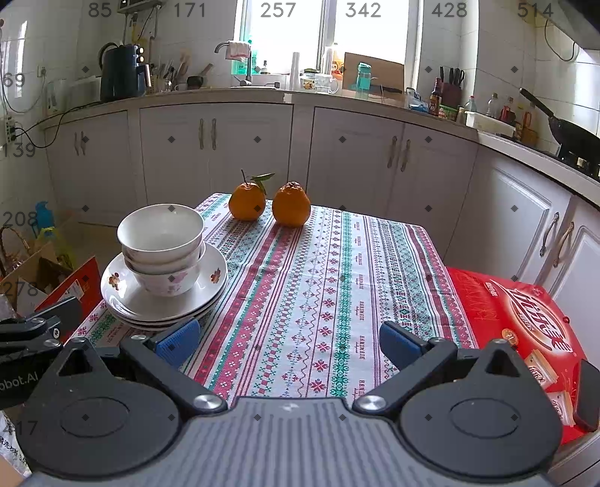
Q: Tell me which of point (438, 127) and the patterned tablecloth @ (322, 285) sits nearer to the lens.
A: Of point (438, 127) and the patterned tablecloth @ (322, 285), the one in front from the camera's view is the patterned tablecloth @ (322, 285).
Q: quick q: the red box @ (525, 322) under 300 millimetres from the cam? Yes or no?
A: no
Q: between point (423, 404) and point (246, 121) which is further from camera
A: Looking at point (423, 404) and point (246, 121), the one further back is point (246, 121).
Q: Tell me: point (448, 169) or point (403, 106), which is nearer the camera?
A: Looking at point (448, 169) and point (403, 106), what sits nearer the lens is point (448, 169).
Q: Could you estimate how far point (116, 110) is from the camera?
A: Measured from the camera, point (116, 110) is 1045 millimetres away.
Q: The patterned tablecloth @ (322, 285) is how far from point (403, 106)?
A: Point (403, 106) and the patterned tablecloth @ (322, 285) are 1347 millimetres apart.
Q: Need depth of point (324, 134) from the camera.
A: The estimated depth of point (324, 134) from the camera is 1070 millimetres.
